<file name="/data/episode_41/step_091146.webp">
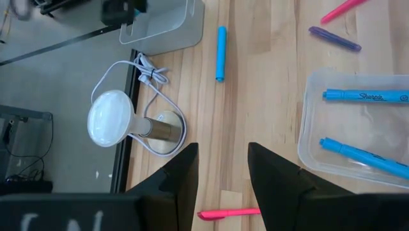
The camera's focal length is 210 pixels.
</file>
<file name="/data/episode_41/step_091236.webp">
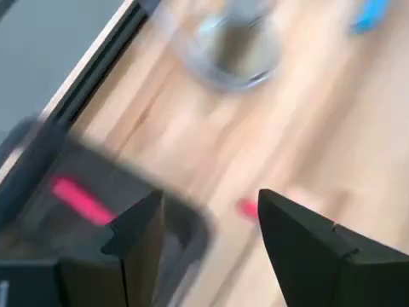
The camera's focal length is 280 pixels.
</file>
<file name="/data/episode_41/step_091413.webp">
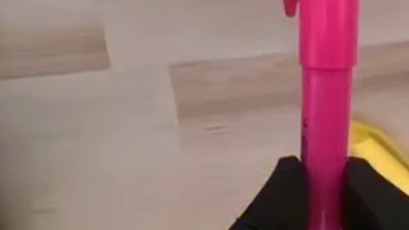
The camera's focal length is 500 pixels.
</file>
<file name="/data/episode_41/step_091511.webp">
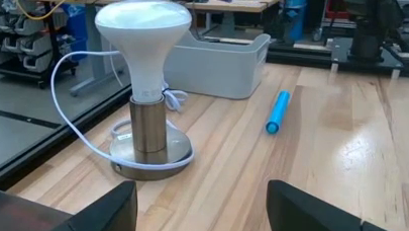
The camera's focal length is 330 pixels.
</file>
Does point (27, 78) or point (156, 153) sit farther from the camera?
Point (27, 78)
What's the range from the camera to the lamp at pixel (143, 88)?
34.6 cm
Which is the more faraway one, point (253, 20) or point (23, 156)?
Point (253, 20)
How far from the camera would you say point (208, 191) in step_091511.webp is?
34.1 cm
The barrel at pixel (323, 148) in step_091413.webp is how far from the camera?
9.6 cm
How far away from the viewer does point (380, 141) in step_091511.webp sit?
44.8 cm
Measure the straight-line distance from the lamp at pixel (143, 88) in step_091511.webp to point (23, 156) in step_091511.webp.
16.6 cm
